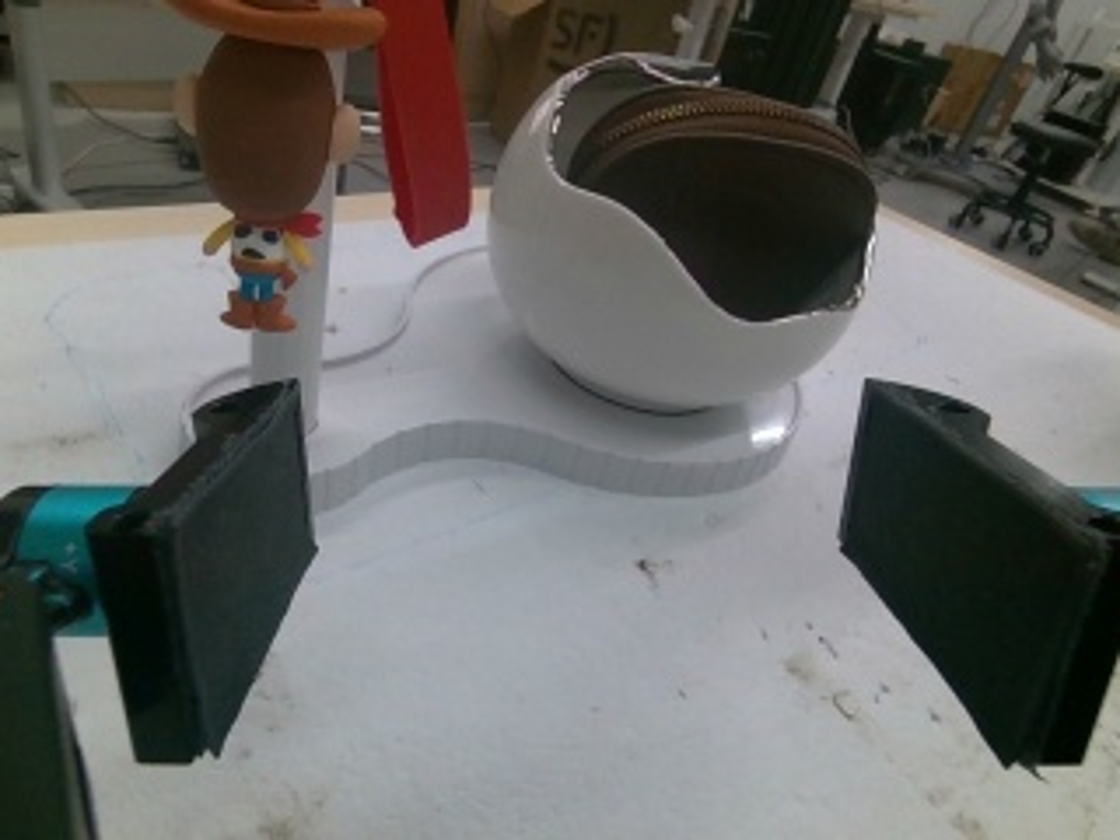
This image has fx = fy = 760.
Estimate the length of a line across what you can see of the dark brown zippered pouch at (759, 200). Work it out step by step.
Physical span ≈ 10.1 cm
Opposite edges: (635, 96), (860, 285)
Span in pixels = √((860 − 635)² + (285 − 96)²) = 294 px
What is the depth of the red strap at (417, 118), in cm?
18.8
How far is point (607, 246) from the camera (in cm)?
22.5
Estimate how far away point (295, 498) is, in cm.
9.4
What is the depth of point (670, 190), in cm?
23.5
